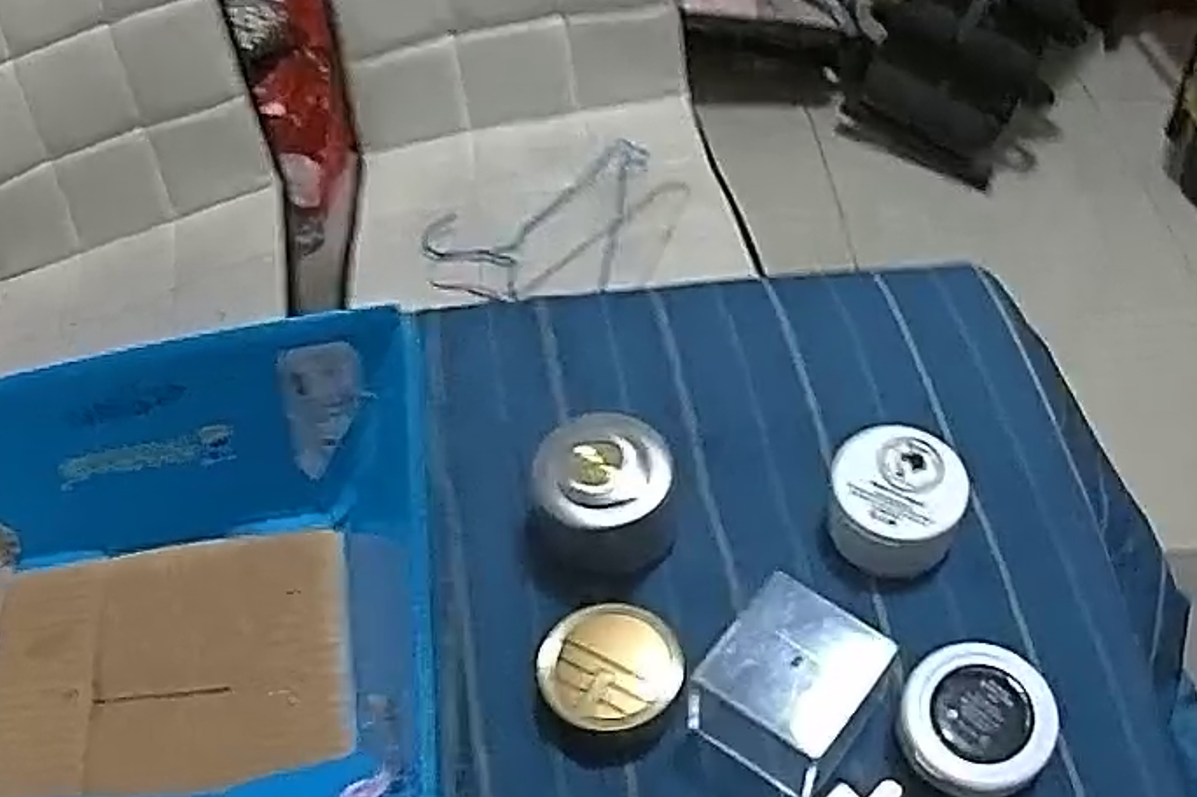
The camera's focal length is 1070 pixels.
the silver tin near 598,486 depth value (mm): 503
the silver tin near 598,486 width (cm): 6.8
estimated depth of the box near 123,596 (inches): 20.4
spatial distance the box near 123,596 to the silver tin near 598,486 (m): 0.272
